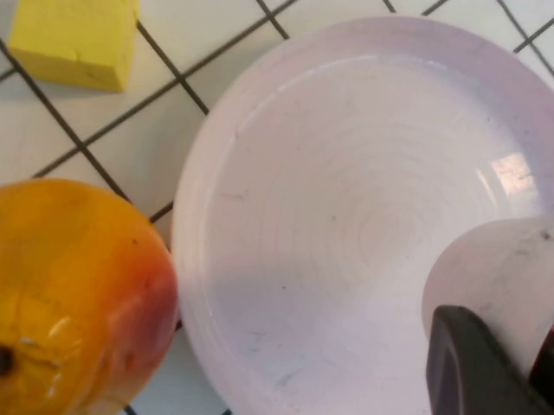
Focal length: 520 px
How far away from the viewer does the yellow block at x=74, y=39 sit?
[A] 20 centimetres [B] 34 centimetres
[A] 20 centimetres
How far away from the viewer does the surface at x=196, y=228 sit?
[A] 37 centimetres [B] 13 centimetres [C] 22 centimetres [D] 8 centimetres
[C] 22 centimetres
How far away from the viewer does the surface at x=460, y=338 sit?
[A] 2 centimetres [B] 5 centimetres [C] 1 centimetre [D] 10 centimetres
[D] 10 centimetres
